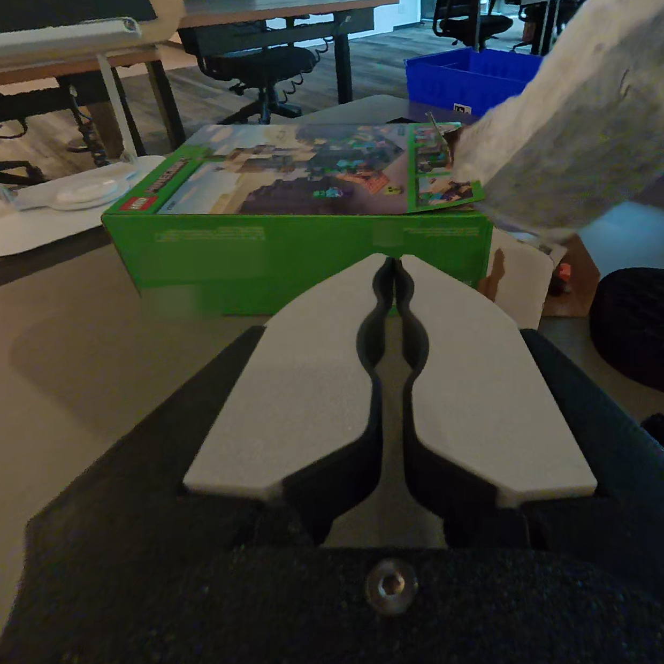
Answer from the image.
Tell me the distance between the camera and the blue bin near (468,76). (Unit: inches) Reply in plain English.
Somewhere near 25.9 inches.
Tell me the distance between the camera and the large white paper bag near (635,88). (Unit: inches) Reply in plain English.
Somewhere near 8.7 inches.
Tell me the distance between the camera and the lego box near (296,215). (Unit: inches) Reply in plain English.
Somewhere near 11.3 inches.
Tell me the distance between the camera and the point at (626,277). (Unit: inches) Reply in plain English.
Somewhere near 12.2 inches.
